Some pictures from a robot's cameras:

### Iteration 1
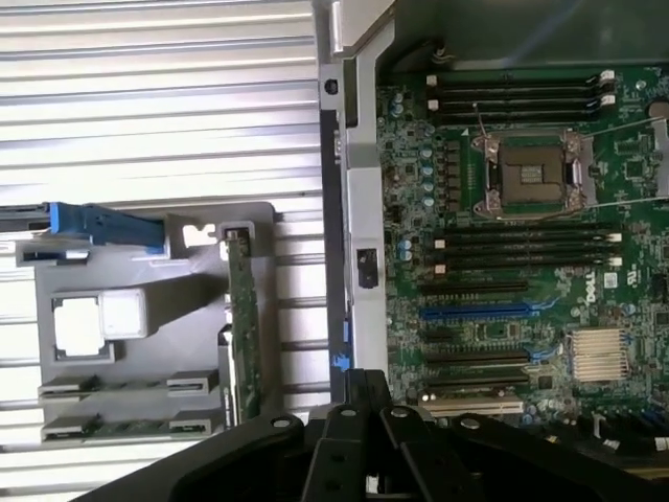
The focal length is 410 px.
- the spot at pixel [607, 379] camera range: 13.8 inches.

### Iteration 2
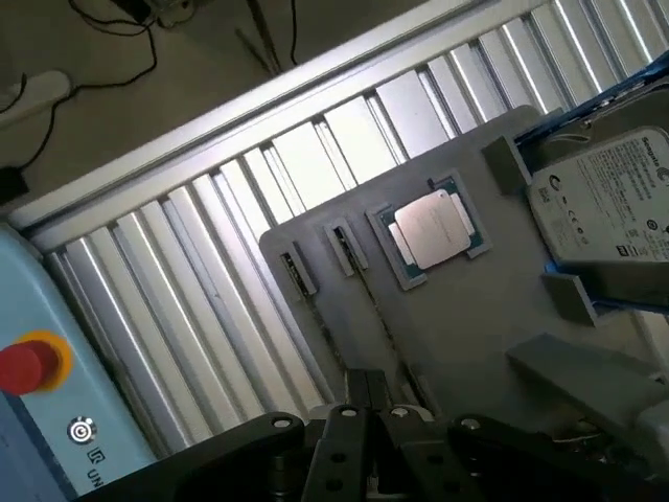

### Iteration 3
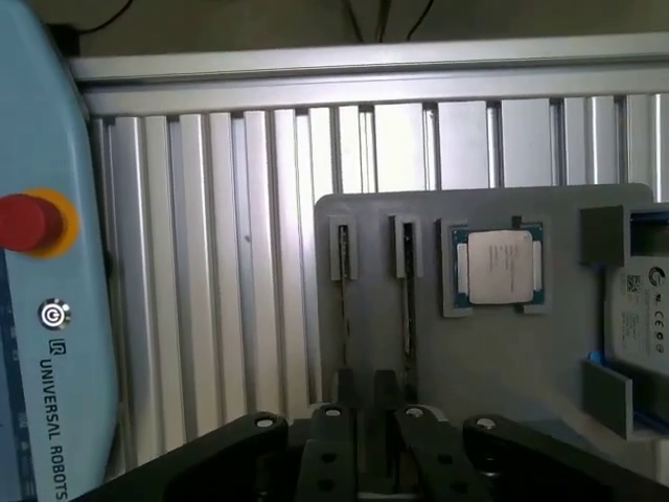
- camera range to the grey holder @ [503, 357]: 9.9 inches.
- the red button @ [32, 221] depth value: 7.8 inches.

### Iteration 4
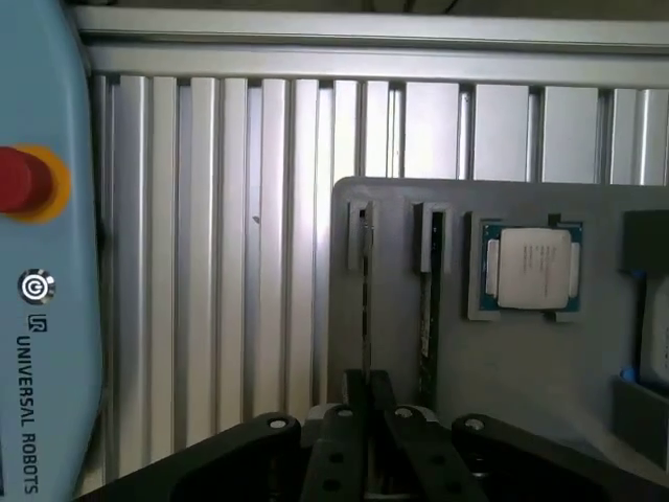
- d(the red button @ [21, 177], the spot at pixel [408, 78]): 7.8 inches.

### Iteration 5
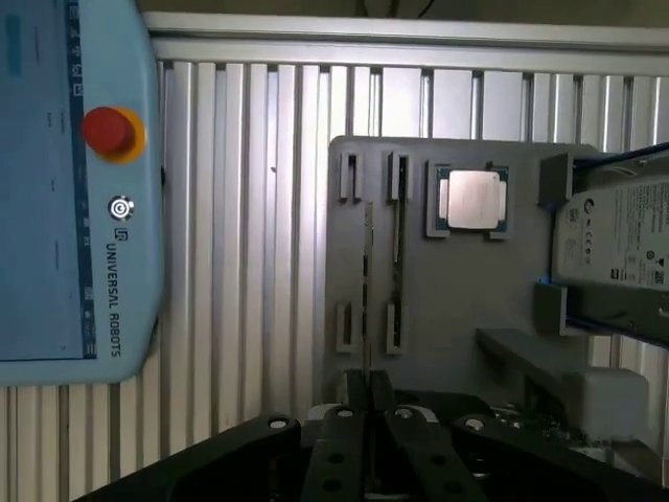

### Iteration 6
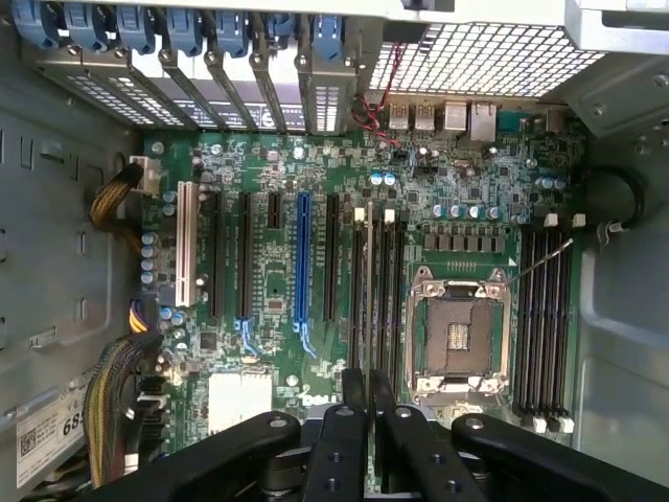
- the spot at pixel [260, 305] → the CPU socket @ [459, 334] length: 5.8 inches.
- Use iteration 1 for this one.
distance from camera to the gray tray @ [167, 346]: 14.5 inches.
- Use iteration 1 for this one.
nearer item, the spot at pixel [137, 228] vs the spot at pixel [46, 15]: The spot at pixel [137, 228].
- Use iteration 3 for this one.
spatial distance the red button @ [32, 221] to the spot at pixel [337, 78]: 7.3 inches.
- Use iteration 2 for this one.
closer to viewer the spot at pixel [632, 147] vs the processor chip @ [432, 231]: The spot at pixel [632, 147].
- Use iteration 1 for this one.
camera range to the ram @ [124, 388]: 14.2 inches.
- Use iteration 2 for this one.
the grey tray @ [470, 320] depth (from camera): 10.9 inches.
